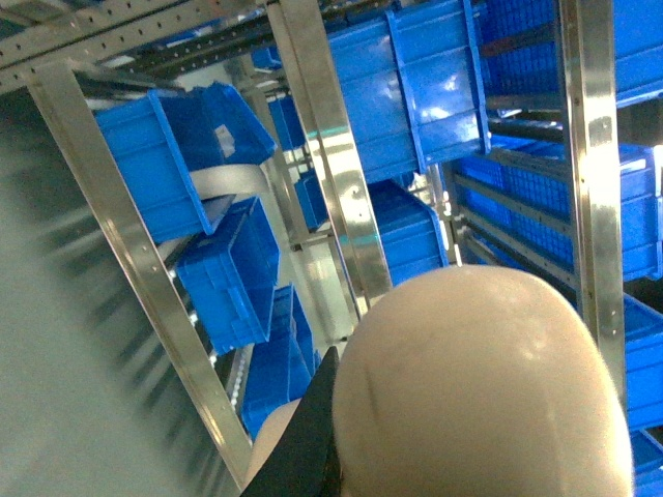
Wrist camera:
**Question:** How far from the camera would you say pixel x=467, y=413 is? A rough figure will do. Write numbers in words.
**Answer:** Seven centimetres

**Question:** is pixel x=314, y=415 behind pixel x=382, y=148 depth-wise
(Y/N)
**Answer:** N

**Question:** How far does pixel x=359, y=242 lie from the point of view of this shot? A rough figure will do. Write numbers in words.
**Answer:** One hundred centimetres

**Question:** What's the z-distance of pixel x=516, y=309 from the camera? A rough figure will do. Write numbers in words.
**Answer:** Seven centimetres

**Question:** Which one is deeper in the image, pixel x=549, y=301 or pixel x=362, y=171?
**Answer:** Pixel x=362, y=171

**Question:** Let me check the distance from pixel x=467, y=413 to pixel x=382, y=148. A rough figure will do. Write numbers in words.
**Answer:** Ninety-three centimetres

